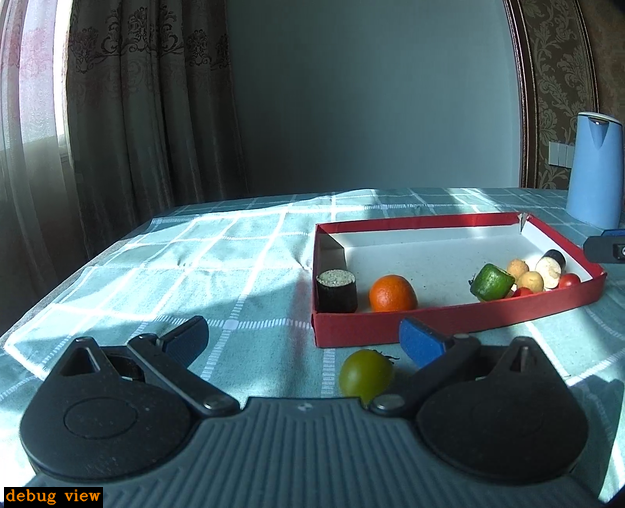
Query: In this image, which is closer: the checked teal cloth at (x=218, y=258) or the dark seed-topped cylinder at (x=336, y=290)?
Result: The dark seed-topped cylinder.
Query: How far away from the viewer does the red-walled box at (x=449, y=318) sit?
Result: 19.3 cm.
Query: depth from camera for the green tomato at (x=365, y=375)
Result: 15.3 cm.
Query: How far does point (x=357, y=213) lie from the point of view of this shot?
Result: 50.8 cm.
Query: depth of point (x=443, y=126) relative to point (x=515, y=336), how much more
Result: 81.3 cm.
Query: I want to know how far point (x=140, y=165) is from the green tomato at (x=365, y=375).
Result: 88.4 cm.
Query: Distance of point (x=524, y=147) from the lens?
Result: 80.5 cm.
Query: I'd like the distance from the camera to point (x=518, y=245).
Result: 32.5 cm.
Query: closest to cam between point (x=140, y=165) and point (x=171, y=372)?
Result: Point (x=171, y=372).
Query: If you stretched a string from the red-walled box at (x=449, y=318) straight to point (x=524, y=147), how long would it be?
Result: 102.5 cm.
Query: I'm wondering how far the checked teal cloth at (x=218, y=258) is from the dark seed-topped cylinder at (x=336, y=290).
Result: 20.4 cm.
